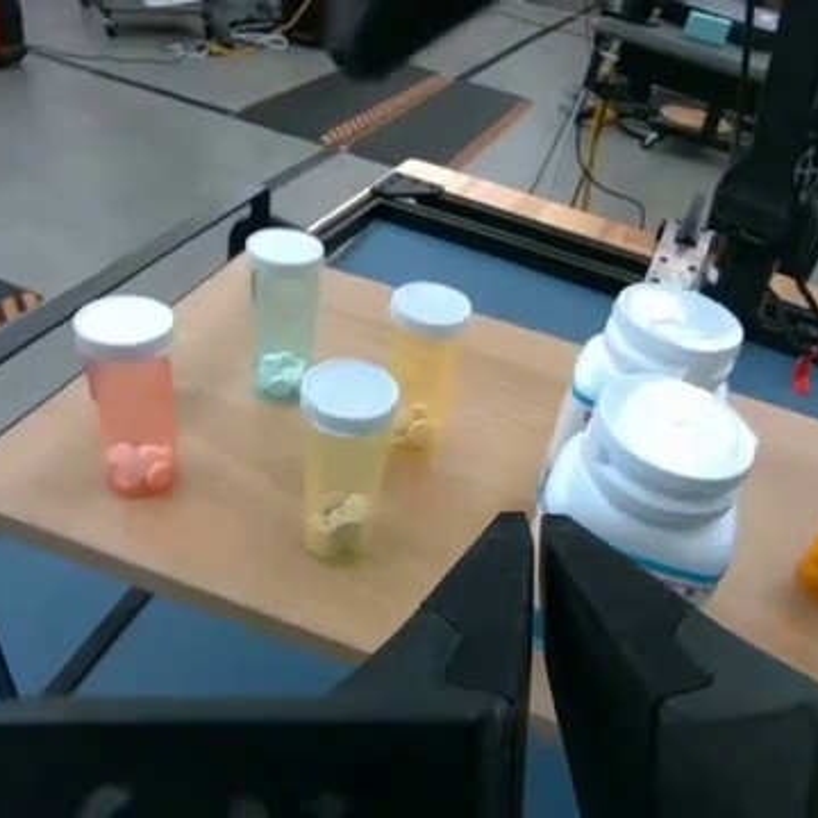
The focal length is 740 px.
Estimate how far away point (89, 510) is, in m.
0.23
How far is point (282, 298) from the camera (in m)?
0.26
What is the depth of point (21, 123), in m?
2.77
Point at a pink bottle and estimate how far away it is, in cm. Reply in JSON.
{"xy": [123, 321], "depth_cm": 20.5}
